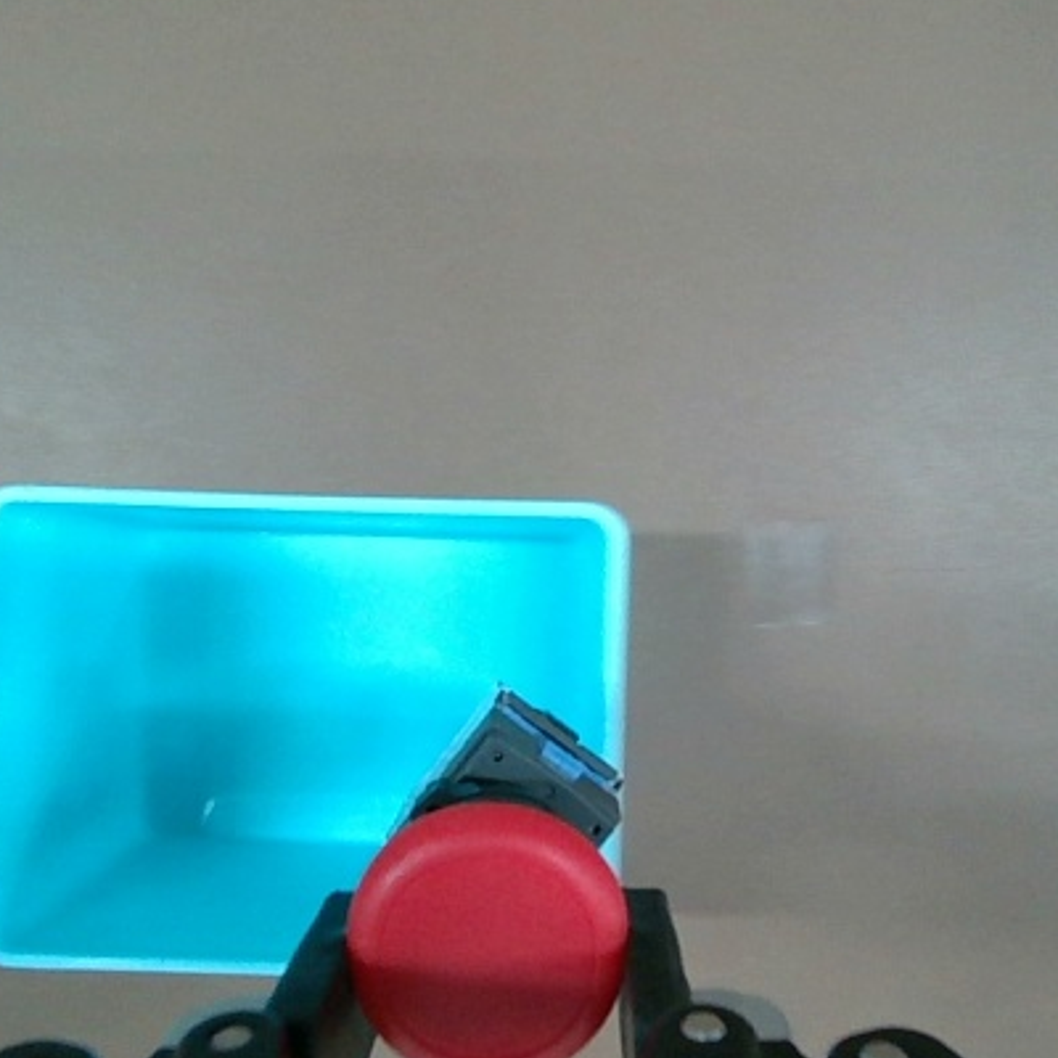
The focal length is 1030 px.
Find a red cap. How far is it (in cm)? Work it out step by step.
Location: (490, 919)
Edges: (347, 941), (625, 941)
Size in the image = 625 - 347 = 278 px
True size ≈ 3.7 cm
Depth = focal length · true size / size in the image = 1030 · 3.7 / 278 = 13.7 cm
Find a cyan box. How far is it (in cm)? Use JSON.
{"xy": [220, 681], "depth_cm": 29.4}
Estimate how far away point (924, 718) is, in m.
0.295
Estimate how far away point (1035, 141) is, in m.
0.288
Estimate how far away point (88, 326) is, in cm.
29.2
